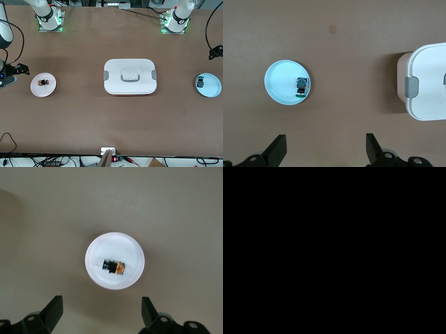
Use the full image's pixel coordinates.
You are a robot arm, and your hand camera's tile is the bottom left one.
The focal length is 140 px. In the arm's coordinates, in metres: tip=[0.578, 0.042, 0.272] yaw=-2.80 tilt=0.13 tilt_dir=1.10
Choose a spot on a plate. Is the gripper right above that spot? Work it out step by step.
Plate: at (115, 245)
Spot straight below the gripper: (115, 252)
Gap right in the picture ≈ -0.003 m
Gap up in the picture ≈ 0.023 m
Picture right, in the arm's axes = (cos(yaw), sin(yaw)) = (cos(-2.80), sin(-2.80)) = (-0.942, -0.335)
Picture up, in the arm's axes = (-sin(yaw), cos(yaw)) = (0.335, -0.942)
Move = gap right × picture right + gap up × picture up = -0.003 × (-0.942, -0.335) + 0.023 × (0.335, -0.942) = (0.011, -0.021) m
New position = tip + move = (0.578, 0.042) + (0.011, -0.021) = (0.589, 0.021) m
Length of the move = √(0.011² + (-0.021)²) = 0.024 m
Lined up (within 0.02 m)? 0.024 ≥ 0.02, so no
